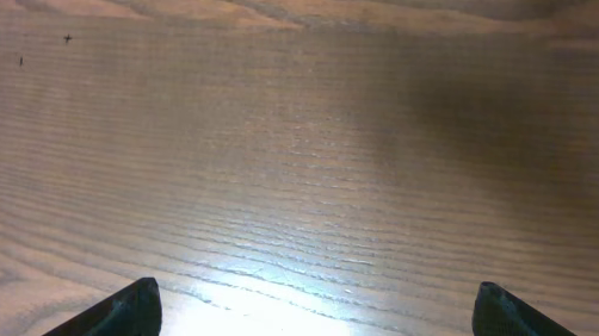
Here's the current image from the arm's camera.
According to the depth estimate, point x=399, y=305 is 8.4 in from the camera.
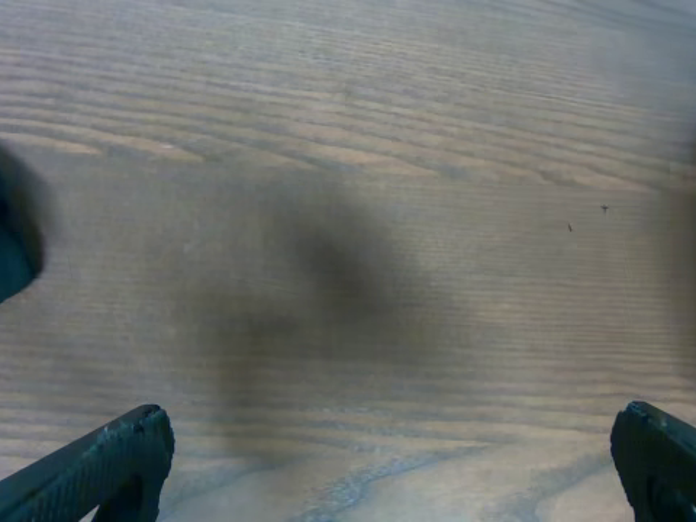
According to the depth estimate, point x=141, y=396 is 9.9 in from the camera.
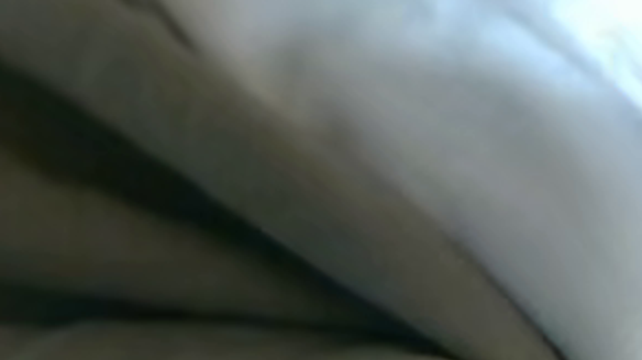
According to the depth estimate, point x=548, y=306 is 4.5 in from the camera.
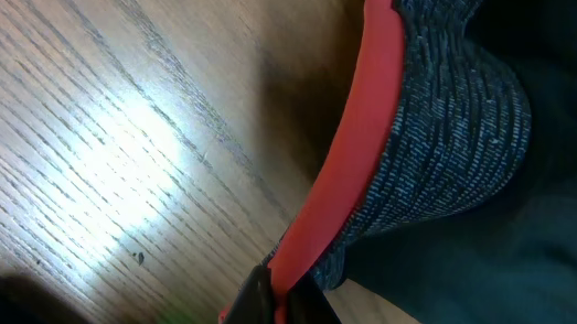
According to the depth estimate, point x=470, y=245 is 7.0 in from the camera.
